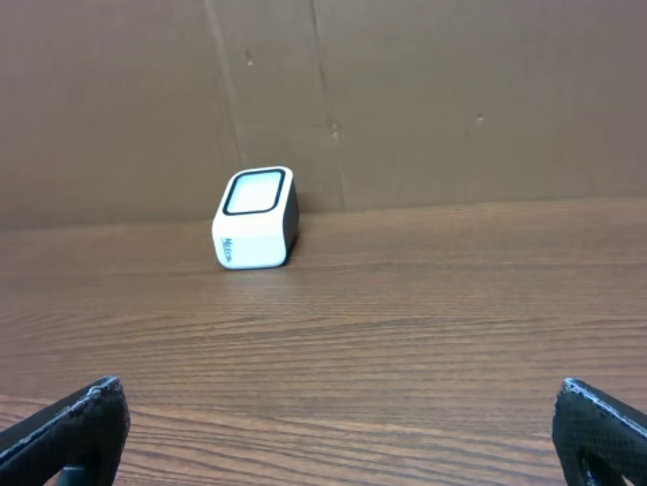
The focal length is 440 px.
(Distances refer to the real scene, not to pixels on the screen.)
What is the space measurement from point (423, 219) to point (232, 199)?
0.251 metres

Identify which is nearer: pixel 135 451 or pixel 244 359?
pixel 135 451

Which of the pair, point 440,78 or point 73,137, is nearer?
point 440,78

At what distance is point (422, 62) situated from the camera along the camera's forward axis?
53.6cm

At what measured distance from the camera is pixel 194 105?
649mm

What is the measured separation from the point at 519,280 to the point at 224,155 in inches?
18.05

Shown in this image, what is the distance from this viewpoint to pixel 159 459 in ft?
1.016

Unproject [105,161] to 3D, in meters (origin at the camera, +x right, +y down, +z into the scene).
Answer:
(-0.363, -0.137, 0.741)

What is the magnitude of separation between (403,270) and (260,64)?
0.342m

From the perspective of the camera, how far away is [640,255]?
0.421 m

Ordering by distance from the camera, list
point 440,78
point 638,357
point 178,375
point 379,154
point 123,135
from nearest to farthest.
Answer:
1. point 638,357
2. point 178,375
3. point 440,78
4. point 379,154
5. point 123,135

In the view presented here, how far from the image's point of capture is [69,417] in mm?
77

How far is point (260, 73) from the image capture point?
598 mm

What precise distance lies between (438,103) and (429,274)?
235 millimetres

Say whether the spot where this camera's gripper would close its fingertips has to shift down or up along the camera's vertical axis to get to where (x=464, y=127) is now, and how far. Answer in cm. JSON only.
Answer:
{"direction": "up", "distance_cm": 18.4}

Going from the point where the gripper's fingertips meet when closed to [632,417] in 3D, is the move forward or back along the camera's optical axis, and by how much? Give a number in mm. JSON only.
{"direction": "back", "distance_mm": 24}

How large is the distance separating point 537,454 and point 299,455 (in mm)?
150

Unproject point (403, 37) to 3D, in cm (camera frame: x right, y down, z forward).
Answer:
(9.9, -25.2, 52.9)

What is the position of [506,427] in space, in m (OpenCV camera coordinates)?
(0.120, 0.121, 0.281)

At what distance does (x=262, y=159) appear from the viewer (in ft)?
2.166

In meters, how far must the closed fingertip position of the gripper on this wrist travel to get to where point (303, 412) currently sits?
0.247

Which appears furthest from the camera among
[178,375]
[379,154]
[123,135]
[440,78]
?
[123,135]

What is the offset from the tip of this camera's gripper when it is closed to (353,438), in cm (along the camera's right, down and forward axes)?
(1.7, 9.8, 20.1)

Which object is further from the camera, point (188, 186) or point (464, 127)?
point (188, 186)

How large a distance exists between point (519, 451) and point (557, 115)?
0.418 m

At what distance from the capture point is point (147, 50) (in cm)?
62.7

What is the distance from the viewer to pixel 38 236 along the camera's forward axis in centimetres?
78.5
